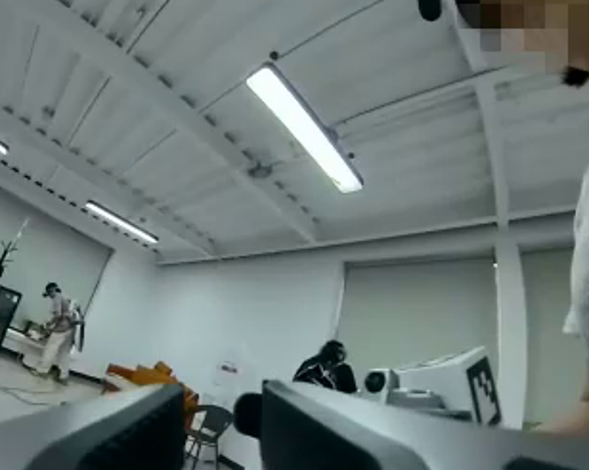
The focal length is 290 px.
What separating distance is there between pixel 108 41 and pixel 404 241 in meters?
3.23

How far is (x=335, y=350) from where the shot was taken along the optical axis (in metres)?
2.19

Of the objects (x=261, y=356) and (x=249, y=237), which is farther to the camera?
(x=249, y=237)

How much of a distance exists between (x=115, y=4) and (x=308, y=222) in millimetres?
2699

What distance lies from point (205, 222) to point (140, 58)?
2489 mm

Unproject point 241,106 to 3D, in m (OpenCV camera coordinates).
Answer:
(-0.368, -0.991, 2.080)

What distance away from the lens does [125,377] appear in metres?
3.79

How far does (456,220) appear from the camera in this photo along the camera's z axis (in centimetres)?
265.2

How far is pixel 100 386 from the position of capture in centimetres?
369.1

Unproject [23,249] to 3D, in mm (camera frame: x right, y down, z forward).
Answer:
(-4171, 205, 3247)

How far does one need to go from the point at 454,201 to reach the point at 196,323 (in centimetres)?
362.8

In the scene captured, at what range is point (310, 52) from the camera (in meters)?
1.66

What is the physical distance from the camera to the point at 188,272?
4.71m

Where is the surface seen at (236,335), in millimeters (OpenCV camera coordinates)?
(-722, 1314, 3575)

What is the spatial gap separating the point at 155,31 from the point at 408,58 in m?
1.60

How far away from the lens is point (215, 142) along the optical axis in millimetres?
2270

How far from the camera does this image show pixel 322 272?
3463 mm

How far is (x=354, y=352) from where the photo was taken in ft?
9.44

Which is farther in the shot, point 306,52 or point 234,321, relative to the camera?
point 234,321

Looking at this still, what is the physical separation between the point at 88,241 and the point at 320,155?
4229mm

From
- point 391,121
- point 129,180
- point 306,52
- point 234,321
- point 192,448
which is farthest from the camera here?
point 234,321

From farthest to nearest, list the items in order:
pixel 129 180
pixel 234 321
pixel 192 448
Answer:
pixel 234 321 → pixel 129 180 → pixel 192 448
